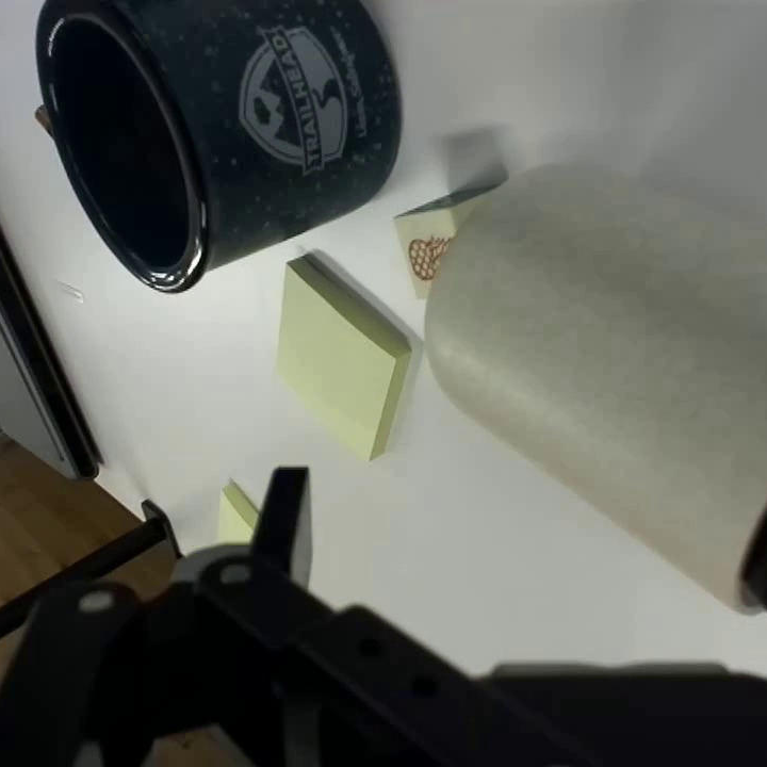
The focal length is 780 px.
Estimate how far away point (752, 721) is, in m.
0.087
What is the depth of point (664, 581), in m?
0.298
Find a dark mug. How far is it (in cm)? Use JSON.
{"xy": [224, 99], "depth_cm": 24.2}
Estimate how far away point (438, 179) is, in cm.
28.8
